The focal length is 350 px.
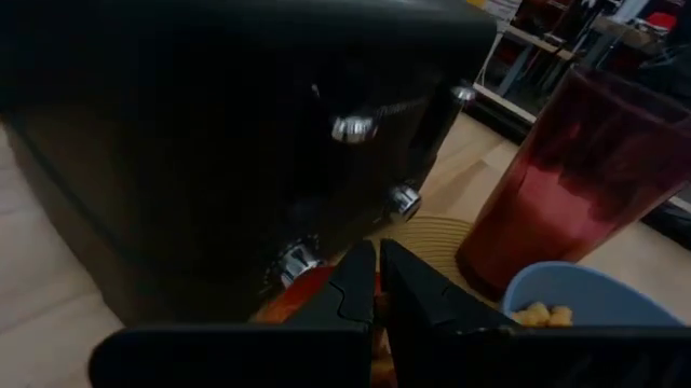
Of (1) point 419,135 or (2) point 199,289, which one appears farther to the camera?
(1) point 419,135

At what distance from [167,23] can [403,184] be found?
0.634 ft

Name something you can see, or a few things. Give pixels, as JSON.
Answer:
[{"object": "apple", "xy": [294, 307]}]

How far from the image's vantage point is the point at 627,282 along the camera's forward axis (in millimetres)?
351

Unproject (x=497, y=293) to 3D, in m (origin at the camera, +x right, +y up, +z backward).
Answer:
(0.114, -0.074, -0.266)

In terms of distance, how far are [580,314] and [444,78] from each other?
0.555 ft

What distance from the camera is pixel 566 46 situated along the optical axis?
203.6 cm

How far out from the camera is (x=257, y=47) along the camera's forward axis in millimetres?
94

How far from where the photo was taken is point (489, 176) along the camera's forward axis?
0.435 metres

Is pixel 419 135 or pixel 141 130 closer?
pixel 141 130

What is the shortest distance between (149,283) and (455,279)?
0.695 ft

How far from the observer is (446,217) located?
1.109 ft

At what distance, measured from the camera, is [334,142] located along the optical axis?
149 millimetres

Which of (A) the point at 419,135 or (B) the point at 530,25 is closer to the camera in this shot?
(A) the point at 419,135

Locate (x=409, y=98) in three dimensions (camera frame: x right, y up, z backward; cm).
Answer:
(3.2, 5.1, -18.0)

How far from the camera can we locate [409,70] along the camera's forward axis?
6.44 inches

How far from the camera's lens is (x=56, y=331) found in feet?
0.533

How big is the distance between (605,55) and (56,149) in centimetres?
228.5
